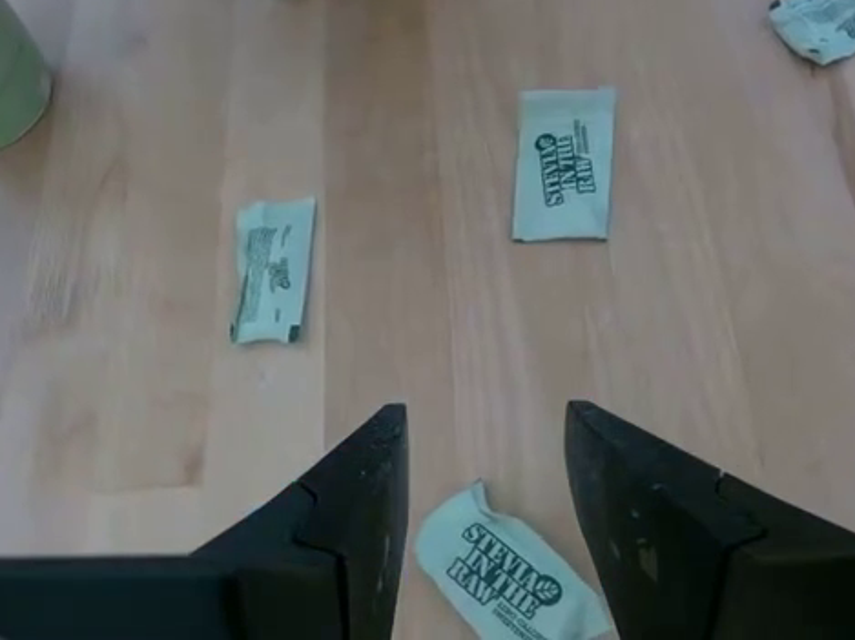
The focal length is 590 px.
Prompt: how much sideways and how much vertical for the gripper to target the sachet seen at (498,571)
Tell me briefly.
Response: I'd say 1 centimeter right and 8 centimeters down.

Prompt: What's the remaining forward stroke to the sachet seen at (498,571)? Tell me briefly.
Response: 4 centimeters or so.

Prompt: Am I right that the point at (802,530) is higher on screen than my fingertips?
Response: No.

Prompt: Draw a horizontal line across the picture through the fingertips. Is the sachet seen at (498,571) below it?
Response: Yes.

